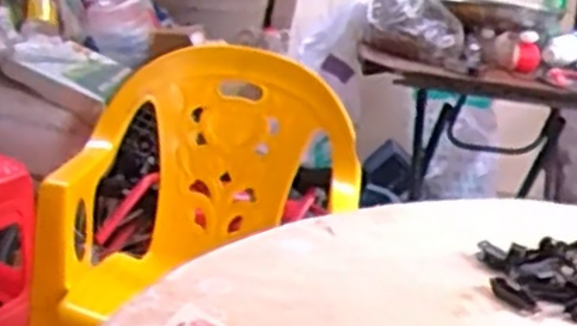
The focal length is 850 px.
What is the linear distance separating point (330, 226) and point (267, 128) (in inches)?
33.78

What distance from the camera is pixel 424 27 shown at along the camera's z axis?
2.195 metres

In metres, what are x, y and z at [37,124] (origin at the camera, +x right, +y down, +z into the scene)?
(-0.713, -0.109, 2.370)

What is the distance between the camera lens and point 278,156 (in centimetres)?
179.3

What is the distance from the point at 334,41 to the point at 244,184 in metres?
0.644

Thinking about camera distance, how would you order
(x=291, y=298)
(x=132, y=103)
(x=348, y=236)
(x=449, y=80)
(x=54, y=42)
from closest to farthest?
1. (x=291, y=298)
2. (x=348, y=236)
3. (x=132, y=103)
4. (x=449, y=80)
5. (x=54, y=42)

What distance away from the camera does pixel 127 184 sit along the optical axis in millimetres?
2384

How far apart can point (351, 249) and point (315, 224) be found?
0.058 metres

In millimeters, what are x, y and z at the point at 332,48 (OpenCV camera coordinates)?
(118, -311, 2305)

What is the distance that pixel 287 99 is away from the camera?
1777mm

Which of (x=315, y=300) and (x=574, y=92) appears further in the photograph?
(x=574, y=92)

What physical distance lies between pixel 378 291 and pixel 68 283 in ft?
2.667

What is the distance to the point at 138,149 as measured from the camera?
2366mm

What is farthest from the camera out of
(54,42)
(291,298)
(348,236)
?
(54,42)

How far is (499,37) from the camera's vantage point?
7.293 ft

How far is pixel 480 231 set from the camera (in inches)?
37.39

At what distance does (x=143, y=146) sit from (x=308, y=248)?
1541 millimetres

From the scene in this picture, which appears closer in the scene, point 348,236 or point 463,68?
point 348,236

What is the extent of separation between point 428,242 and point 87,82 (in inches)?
67.66

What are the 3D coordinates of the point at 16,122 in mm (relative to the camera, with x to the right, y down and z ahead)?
(-772, -113, 2366)

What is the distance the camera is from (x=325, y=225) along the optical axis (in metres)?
0.939

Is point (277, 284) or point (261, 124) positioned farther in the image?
point (261, 124)

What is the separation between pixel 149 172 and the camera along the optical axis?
2326 millimetres
